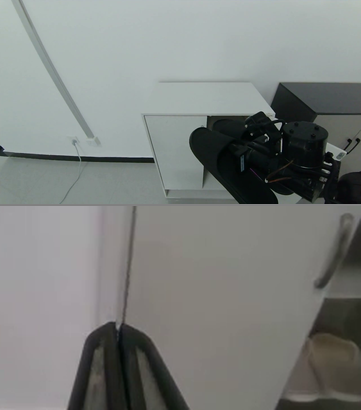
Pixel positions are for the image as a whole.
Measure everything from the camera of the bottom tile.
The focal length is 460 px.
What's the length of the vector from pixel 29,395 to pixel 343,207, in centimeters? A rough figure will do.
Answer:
67
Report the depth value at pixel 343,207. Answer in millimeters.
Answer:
497
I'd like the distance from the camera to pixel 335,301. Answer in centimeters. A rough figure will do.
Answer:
90
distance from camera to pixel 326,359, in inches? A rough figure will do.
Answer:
32
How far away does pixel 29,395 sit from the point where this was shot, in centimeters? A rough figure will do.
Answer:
90
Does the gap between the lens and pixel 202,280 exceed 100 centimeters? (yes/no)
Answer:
No
